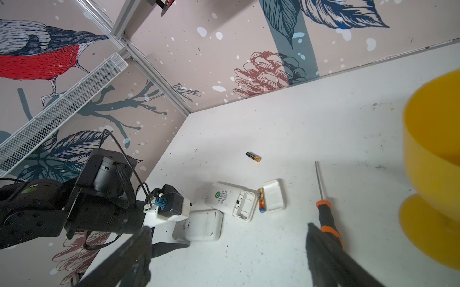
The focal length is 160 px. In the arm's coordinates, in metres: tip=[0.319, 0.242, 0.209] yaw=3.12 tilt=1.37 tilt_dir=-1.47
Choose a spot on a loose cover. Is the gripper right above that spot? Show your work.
Loose cover: at (273, 195)
Going straight down, the gripper lands: below the image
Error right in the image ≈ -0.017 m
Error up in the image ≈ 0.131 m
Image right, in the arm's axes = (cos(yaw), sin(yaw)) = (cos(3.12), sin(3.12)) = (-1.000, 0.022)
Image up, in the arm's axes = (-sin(yaw), cos(yaw)) = (-0.022, -1.000)
Move = error right × image right + error up × image up = -0.017 × (-1.000, 0.022) + 0.131 × (-0.022, -1.000) = (0.014, -0.131) m
Target = tip + move = (0.319, 0.242) + (0.014, -0.131) = (0.333, 0.111) m
Distance to move = √(0.014² + (-0.131)²) = 0.132 m
Lined up (within 0.02 m)? 0.132 ≥ 0.02, so no
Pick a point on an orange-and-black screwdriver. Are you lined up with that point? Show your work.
Orange-and-black screwdriver: at (323, 211)
Going straight down, the gripper lands: below the image
Error right in the image ≈ 0.052 m
Error up in the image ≈ 0.075 m
Image right, in the arm's axes = (cos(yaw), sin(yaw)) = (cos(3.12), sin(3.12)) = (-1.000, 0.022)
Image up, in the arm's axes = (-sin(yaw), cos(yaw)) = (-0.022, -1.000)
Move = error right × image right + error up × image up = 0.052 × (-1.000, 0.022) + 0.075 × (-0.022, -1.000) = (-0.054, -0.074) m
Target = tip + move = (0.319, 0.242) + (-0.054, -0.074) = (0.265, 0.168) m
Distance to move = √((-0.054)² + (-0.074)²) = 0.092 m
Lined up (within 0.02 m)? 0.092 ≥ 0.02, so no
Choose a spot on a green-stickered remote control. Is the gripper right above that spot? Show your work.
Green-stickered remote control: at (225, 197)
Going straight down, the gripper lands: below the image
Error right in the image ≈ -0.116 m
Error up in the image ≈ 0.153 m
Image right, in the arm's axes = (cos(yaw), sin(yaw)) = (cos(3.12), sin(3.12)) = (-1.000, 0.022)
Image up, in the arm's axes = (-sin(yaw), cos(yaw)) = (-0.022, -1.000)
Move = error right × image right + error up × image up = -0.116 × (-1.000, 0.022) + 0.153 × (-0.022, -1.000) = (0.113, -0.156) m
Target = tip + move = (0.319, 0.242) + (0.113, -0.156) = (0.432, 0.086) m
Distance to move = √(0.113² + (-0.156)²) = 0.193 m
Lined up (within 0.02 m)? 0.193 ≥ 0.02, so no
